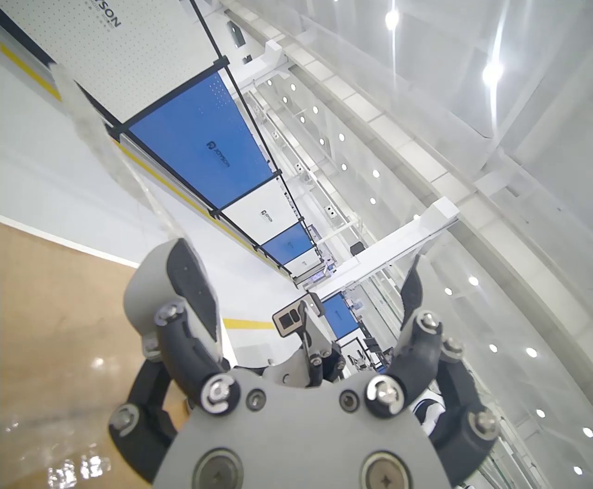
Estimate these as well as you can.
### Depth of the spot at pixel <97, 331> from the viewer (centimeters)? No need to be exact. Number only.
14

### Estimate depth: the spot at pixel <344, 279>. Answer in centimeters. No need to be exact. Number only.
619

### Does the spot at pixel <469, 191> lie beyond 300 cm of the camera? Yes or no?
yes

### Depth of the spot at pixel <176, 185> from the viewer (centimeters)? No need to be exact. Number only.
252

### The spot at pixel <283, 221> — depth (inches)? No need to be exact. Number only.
159

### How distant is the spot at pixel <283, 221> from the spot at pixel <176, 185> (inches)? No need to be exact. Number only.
75

